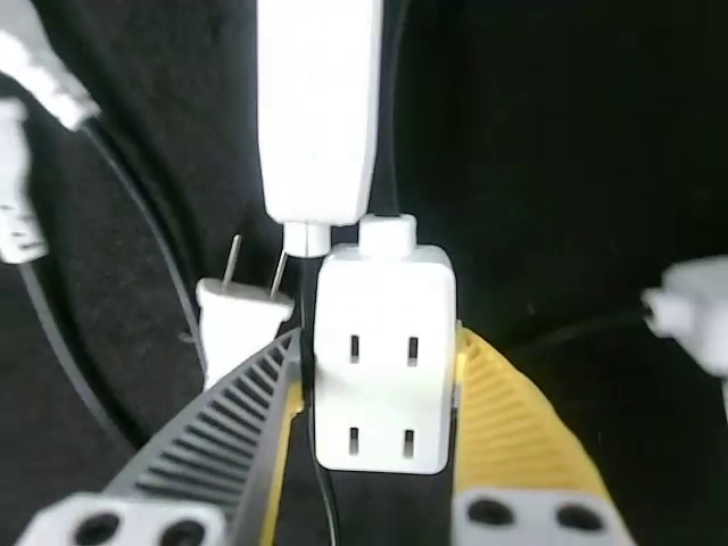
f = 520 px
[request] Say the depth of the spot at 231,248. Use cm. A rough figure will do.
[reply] 13 centimeters
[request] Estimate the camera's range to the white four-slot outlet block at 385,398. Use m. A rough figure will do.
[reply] 0.11 meters
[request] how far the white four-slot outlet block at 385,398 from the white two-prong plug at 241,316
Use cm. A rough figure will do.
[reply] 4 centimeters
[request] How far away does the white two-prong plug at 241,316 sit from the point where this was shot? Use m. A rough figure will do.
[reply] 0.13 meters
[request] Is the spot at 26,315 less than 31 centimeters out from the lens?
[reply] yep
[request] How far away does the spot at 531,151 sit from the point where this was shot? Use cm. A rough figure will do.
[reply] 13 centimeters
